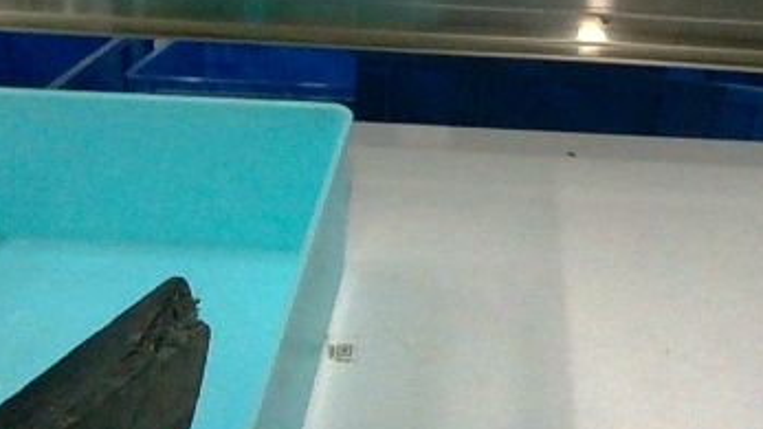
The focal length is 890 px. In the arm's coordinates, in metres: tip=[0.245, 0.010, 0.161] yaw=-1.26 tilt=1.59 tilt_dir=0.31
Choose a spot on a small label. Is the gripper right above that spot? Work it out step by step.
Small label: pixel (339, 348)
Spot straight below the gripper: below the image
Offset right in the image ≈ -0.083 m
Offset up in the image ≈ 0.266 m
Image right, in the arm's axes = (cos(yaw), sin(yaw)) = (cos(-1.26), sin(-1.26)) = (0.306, -0.952)
Image up, in the arm's axes = (-sin(yaw), cos(yaw)) = (0.952, 0.306)
Move = offset right · image right + offset up · image up = -0.083 · (0.306, -0.952) + 0.266 · (0.952, 0.306) = (0.228, 0.160) m
Goal = tip + move = (0.245, 0.010) + (0.228, 0.160) = (0.473, 0.170) m
Length of the move = √(0.228² + 0.160²) = 0.279 m
Lined up (within 0.02 m)? 0.279 ≥ 0.02, so no
